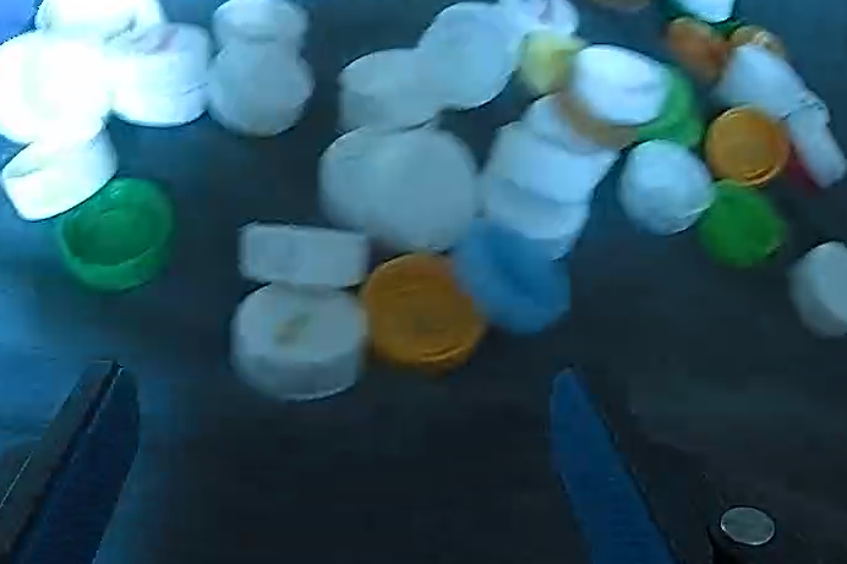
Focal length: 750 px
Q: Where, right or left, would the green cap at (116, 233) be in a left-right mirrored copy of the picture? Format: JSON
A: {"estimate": "right"}
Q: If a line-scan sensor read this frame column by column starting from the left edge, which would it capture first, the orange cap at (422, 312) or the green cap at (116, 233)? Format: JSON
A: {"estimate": "the green cap"}
